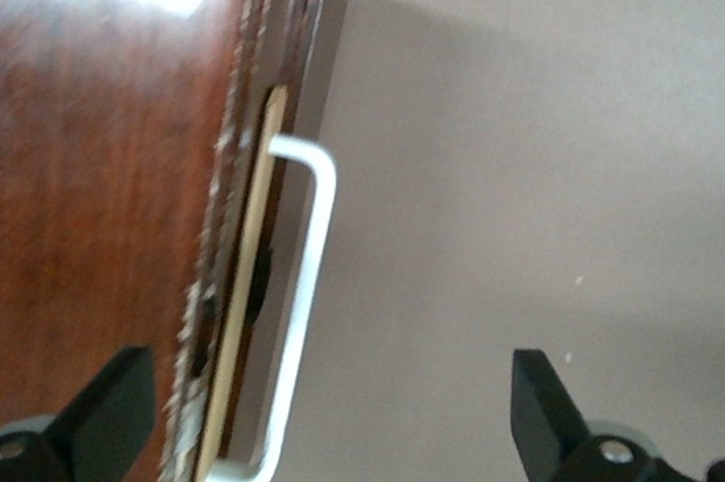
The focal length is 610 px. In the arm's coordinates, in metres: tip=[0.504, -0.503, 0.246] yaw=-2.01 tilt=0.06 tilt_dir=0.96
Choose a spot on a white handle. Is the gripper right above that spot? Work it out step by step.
White handle: at (230, 481)
Spot straight below the gripper: (377, 212)
Offset right in the image ≈ -0.060 m
Offset up in the image ≈ -0.093 m
Image right, in the arm's axes = (cos(yaw), sin(yaw)) = (cos(-2.01), sin(-2.01)) = (-0.425, -0.905)
Image up, in the arm's axes = (-sin(yaw), cos(yaw)) = (0.905, -0.425)
Move = offset right × image right + offset up × image up = -0.060 × (-0.425, -0.905) + (-0.093) × (0.905, -0.425) = (-0.059, 0.094) m
Goal = tip + move = (0.504, -0.503) + (-0.059, 0.094) = (0.445, -0.409) m
Length of the move = √((-0.059)² + 0.094²) = 0.111 m
Lined up (within 0.02 m)? 0.111 ≥ 0.02, so no
